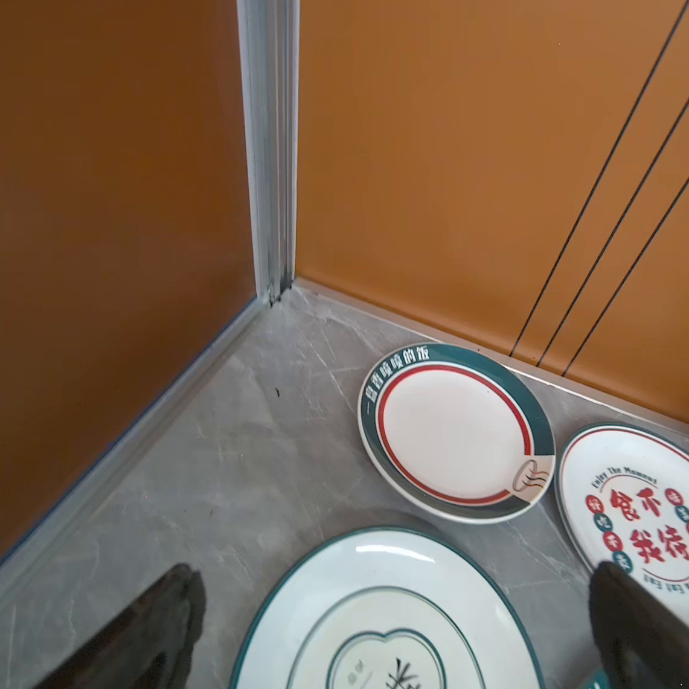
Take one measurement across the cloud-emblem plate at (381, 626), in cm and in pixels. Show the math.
True span ≈ 18.7 cm
Opposite edges: (252, 625), (520, 625)
Apparent span = 520 - 252 = 268 px
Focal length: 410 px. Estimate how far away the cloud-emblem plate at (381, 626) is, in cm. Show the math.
Distance from the camera = focal length * true span / apparent span = 410 * 18.7 / 268 = 28.6 cm
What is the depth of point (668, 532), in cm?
38.9
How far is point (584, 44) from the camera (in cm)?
34.2
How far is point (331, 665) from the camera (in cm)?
27.4
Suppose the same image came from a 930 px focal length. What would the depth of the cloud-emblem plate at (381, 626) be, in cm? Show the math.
Distance from the camera = focal length * true span / apparent span = 930 * 18.7 / 268 = 64.9 cm
